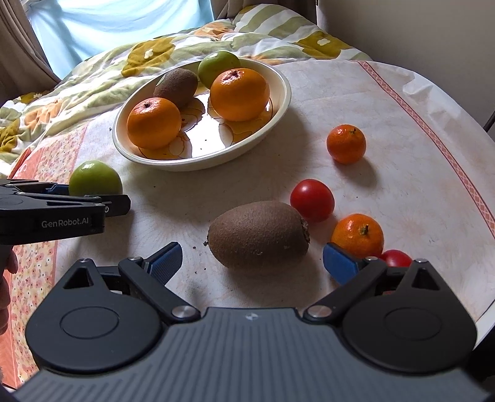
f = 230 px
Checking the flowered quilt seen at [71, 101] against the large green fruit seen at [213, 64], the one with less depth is the large green fruit.
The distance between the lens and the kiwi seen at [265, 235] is 13.4cm.
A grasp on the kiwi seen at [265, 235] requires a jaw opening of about 4.3cm.
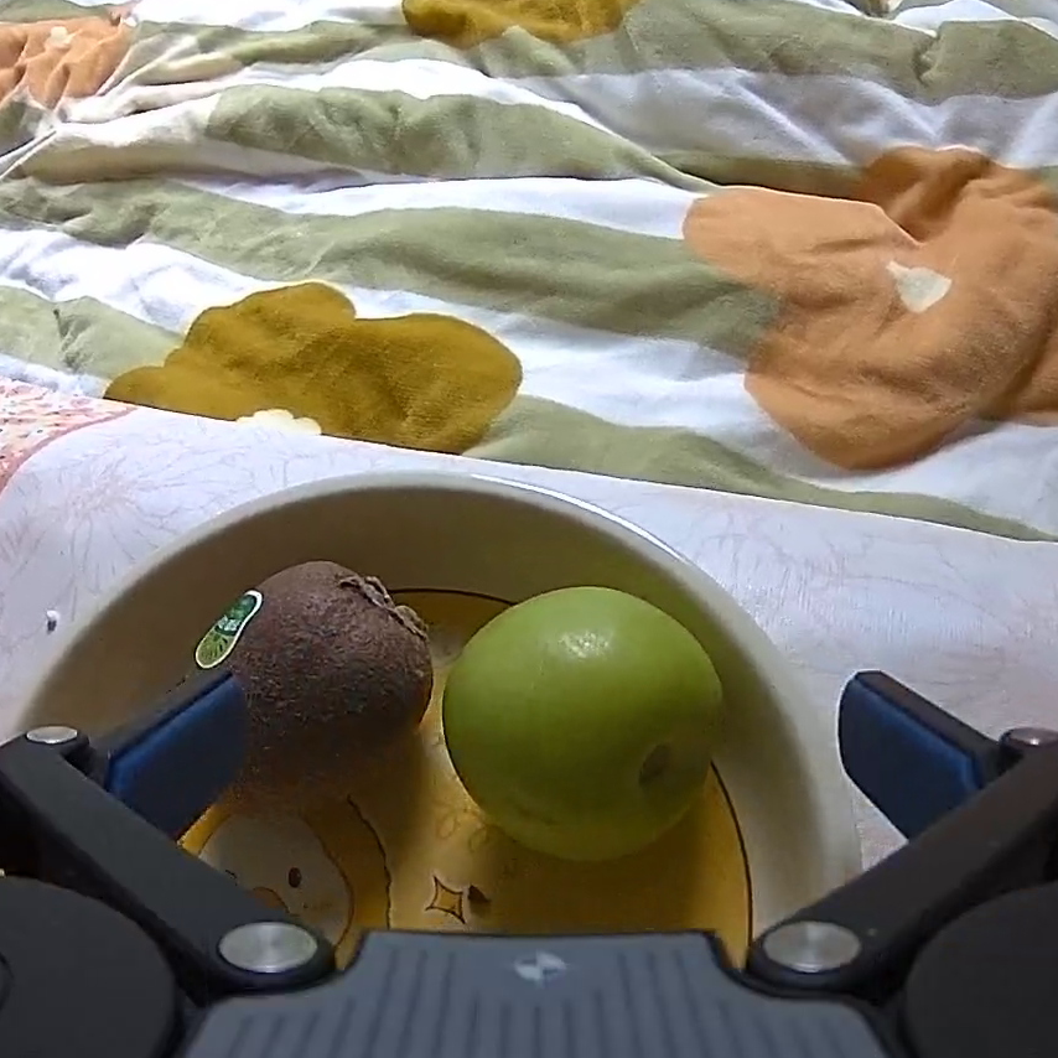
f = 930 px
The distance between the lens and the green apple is 16.0cm.
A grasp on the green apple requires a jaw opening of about 5.2cm.
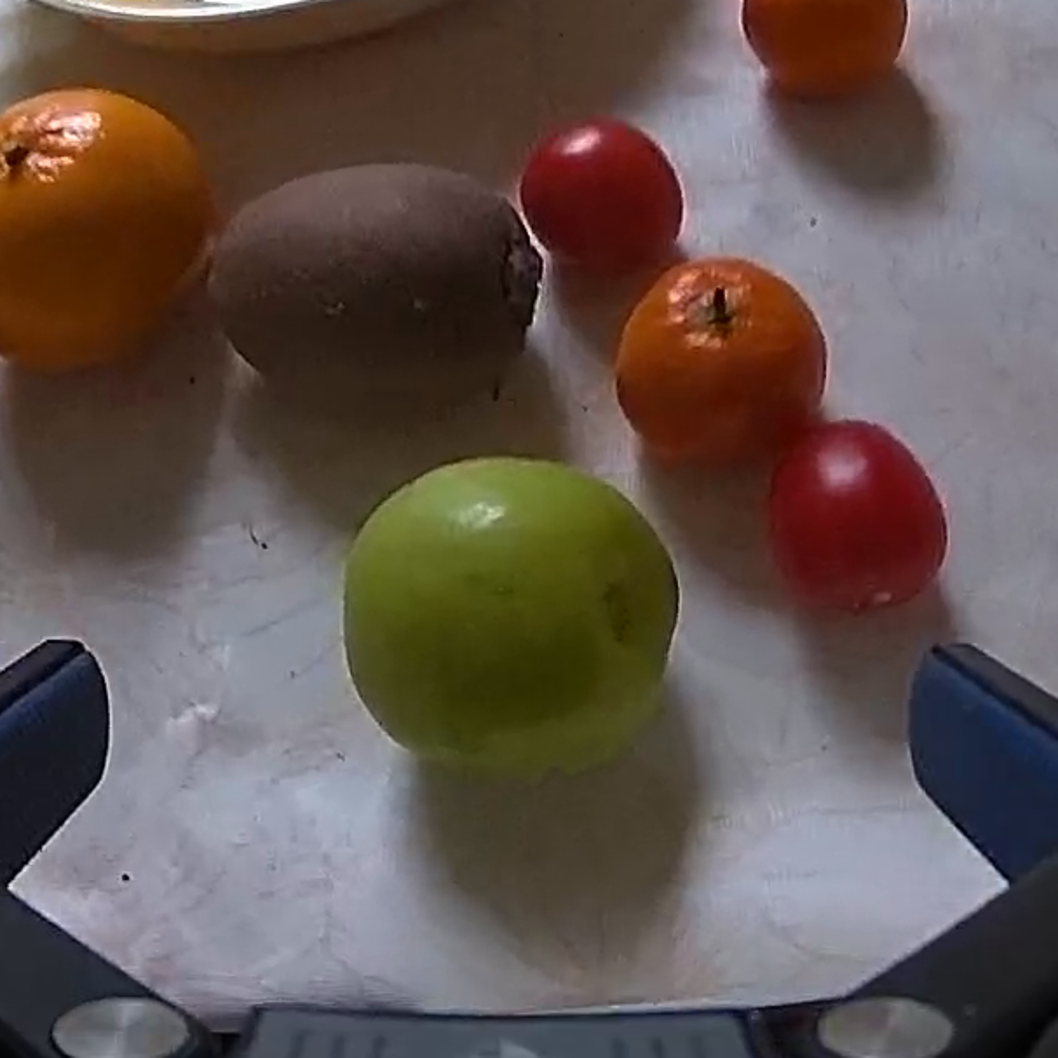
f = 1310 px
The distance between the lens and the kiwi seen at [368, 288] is 23.6cm.
